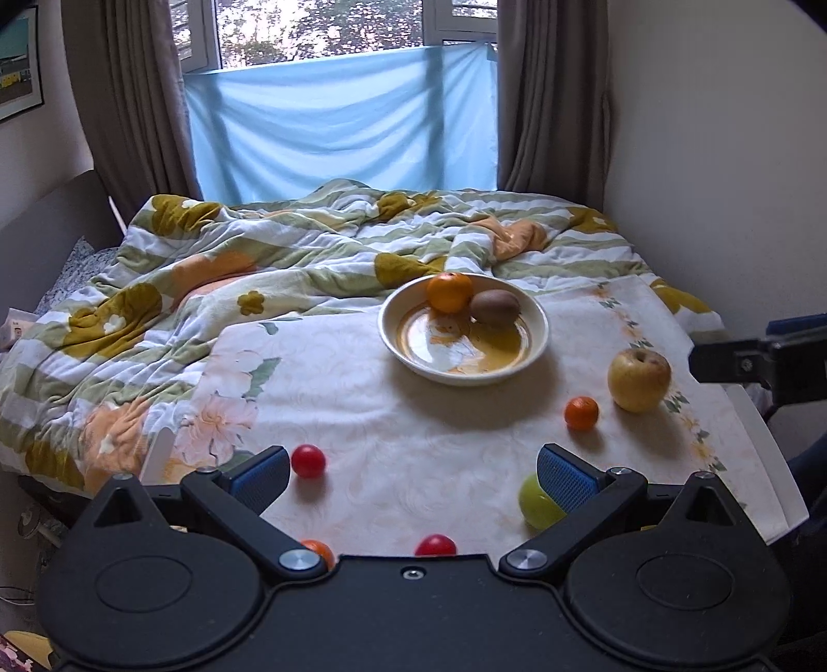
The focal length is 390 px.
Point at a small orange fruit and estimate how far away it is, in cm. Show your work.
Pixel: (449, 292)
Edges: (426, 292), (473, 292)
Size in the image = 473 - 426 = 47 px
Actual size: about 5.7 cm
Depth = focal length * actual size / size in the image = 390 * 5.7 / 47 = 47.3 cm
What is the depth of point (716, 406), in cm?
34.3
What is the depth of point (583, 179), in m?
1.34
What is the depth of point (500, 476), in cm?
31.9
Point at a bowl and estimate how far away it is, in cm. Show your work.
Pixel: (440, 346)
Edges: (380, 335), (547, 324)
Size in the image = sqrt((547 - 380)^2 + (335 - 324)^2) = 167 px
Actual size: about 19.0 cm
Depth = focal length * actual size / size in the image = 390 * 19.0 / 167 = 44.4 cm
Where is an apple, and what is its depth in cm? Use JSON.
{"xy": [639, 371], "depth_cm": 32.9}
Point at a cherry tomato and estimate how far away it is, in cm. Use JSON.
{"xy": [308, 463], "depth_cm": 31.3}
